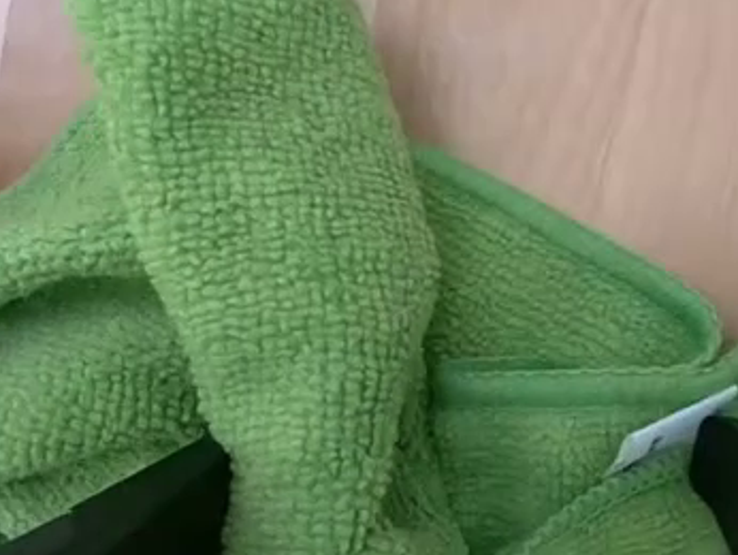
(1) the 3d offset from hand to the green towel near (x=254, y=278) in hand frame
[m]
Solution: 0.031 meters left, 0.032 meters up, 0.009 meters back
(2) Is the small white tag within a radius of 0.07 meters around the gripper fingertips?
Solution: yes
